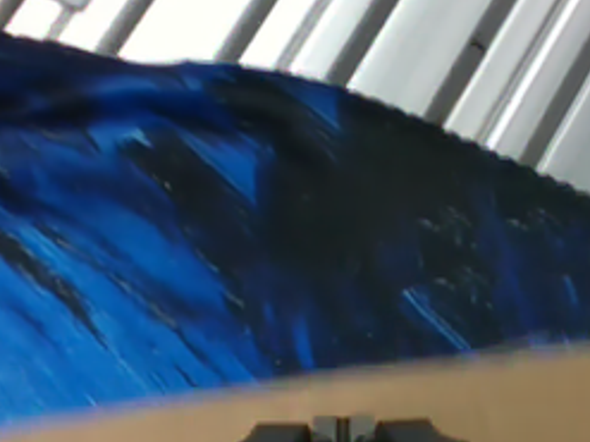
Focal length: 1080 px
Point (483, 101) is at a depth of 41.2 cm.
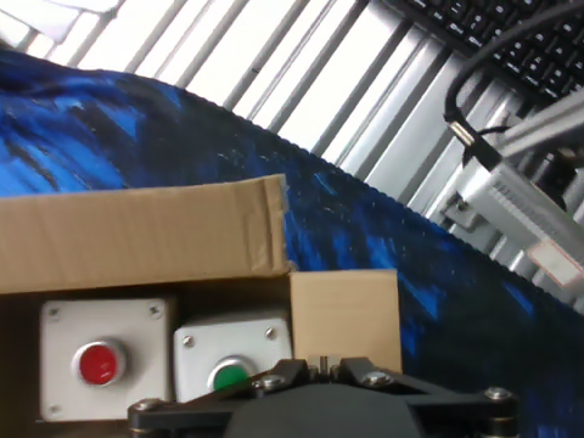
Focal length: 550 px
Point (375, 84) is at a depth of 49.0 cm.
